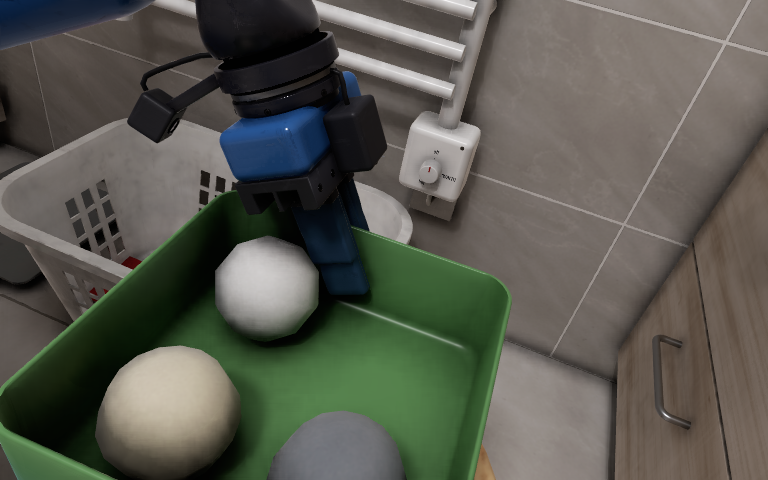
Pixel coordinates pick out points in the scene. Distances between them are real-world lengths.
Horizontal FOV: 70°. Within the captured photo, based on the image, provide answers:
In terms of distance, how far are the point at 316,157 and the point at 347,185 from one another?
0.187ft

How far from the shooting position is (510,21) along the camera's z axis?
0.786 meters

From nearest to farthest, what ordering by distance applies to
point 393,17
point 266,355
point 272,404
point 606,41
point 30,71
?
point 272,404
point 266,355
point 606,41
point 393,17
point 30,71

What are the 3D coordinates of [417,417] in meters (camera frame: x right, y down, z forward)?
(0.020, 0.107, 0.333)

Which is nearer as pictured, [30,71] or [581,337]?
[581,337]

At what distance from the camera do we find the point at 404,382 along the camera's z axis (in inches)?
13.86

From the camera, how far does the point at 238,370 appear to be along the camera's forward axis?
33.7cm

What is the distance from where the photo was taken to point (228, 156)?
298mm

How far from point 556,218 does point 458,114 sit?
0.875 feet

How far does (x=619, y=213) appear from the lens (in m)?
0.884

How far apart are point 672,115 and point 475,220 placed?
0.350 metres

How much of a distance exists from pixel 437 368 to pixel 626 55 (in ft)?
1.963

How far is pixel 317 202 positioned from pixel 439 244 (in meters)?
0.759

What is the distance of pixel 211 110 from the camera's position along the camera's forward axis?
1060 mm

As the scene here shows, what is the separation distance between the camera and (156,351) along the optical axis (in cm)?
27.2

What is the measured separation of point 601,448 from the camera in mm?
950

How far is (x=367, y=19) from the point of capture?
74.8 centimetres

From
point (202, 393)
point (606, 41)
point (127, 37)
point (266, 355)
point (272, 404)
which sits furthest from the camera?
point (127, 37)

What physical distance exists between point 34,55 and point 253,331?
3.710 ft

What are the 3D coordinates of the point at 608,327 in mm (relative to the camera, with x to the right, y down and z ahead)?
(412, 160, 1010)

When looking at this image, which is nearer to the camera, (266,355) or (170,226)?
(266,355)

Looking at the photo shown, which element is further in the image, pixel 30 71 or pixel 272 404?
pixel 30 71

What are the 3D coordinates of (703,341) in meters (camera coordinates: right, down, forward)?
(0.403, 0.128, 0.694)
